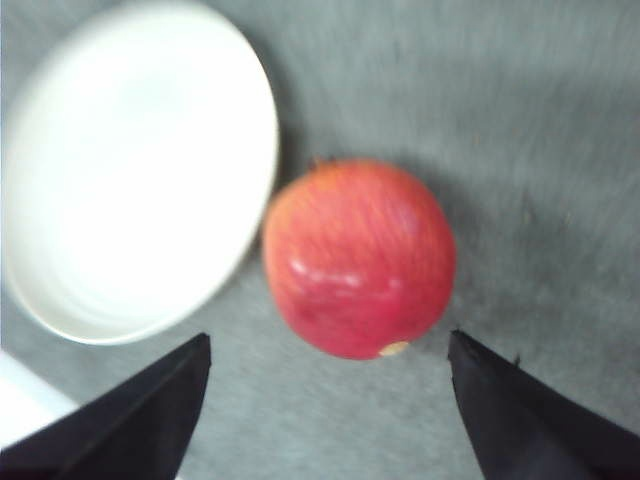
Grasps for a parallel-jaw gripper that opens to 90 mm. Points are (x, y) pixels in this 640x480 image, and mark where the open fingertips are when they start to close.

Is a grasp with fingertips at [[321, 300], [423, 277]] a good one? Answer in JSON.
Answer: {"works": false, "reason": "too_narrow"}

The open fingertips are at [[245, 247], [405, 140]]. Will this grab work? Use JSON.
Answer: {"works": false, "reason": "slips"}

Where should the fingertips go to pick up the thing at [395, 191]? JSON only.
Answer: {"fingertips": [[317, 363], [410, 160]]}

